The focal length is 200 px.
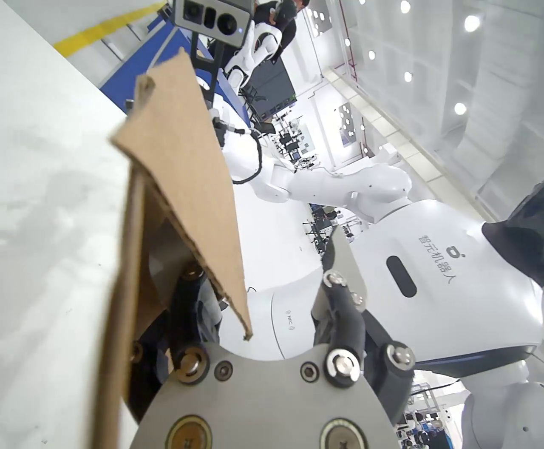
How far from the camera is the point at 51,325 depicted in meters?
0.235

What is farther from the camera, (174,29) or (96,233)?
(174,29)

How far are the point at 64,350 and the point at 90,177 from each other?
281 mm

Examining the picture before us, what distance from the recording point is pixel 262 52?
5.967ft

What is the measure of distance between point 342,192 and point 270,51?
201.3 centimetres

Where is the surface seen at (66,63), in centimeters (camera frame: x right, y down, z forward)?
(-41.5, -34.8, 37.5)

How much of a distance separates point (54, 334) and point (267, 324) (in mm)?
340

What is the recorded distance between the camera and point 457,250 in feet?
0.957

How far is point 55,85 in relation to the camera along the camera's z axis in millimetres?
343

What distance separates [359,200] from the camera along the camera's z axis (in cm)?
53.0

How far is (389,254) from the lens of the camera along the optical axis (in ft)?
1.133

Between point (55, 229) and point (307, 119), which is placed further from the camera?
point (307, 119)

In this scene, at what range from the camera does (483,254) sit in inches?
11.02

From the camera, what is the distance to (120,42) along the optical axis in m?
1.726

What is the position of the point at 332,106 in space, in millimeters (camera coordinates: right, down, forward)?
(2247, -4095, 6599)

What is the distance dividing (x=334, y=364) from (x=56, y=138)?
0.498m

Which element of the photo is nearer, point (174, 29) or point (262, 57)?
point (174, 29)
